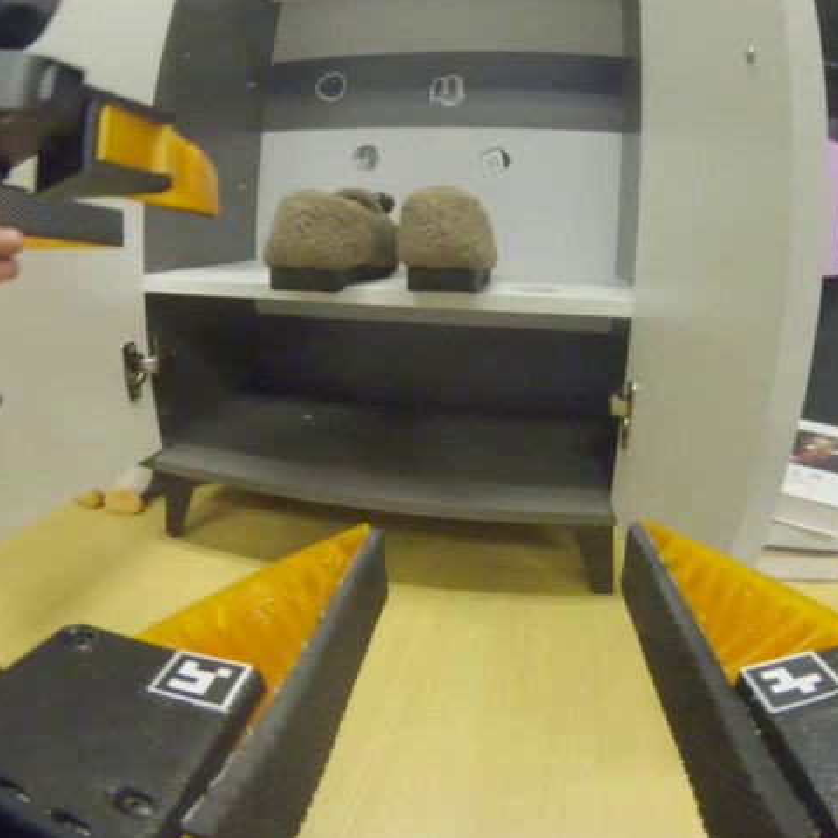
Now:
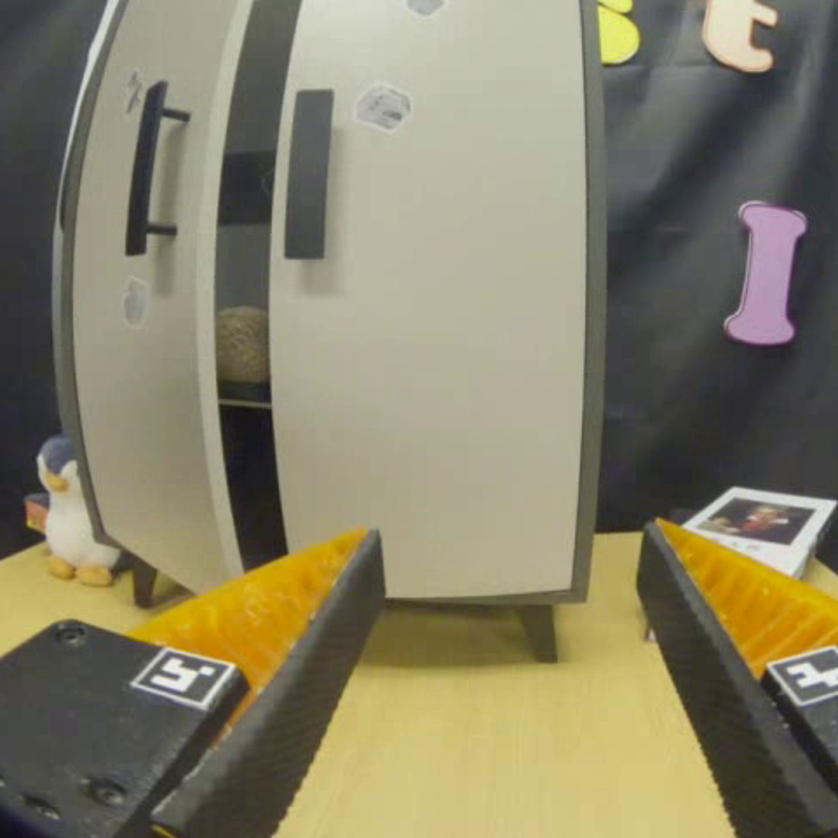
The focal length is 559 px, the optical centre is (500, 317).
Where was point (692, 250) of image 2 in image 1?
hidden
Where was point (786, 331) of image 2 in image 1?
out of view
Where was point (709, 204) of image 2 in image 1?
hidden
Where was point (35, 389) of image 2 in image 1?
hidden
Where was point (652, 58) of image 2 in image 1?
out of view
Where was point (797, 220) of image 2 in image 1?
out of view
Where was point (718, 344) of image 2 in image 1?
hidden
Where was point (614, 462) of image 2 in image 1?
hidden
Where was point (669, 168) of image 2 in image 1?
hidden
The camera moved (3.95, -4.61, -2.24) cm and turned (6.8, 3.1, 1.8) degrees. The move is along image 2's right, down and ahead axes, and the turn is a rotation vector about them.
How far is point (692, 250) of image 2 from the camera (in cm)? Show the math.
Match in image 1: hidden, so can't triangulate
Depth by eye ≈ 100.6 cm
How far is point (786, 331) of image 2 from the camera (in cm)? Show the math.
Match in image 1: out of view, so can't triangulate
Depth by eye ≈ 98.4 cm
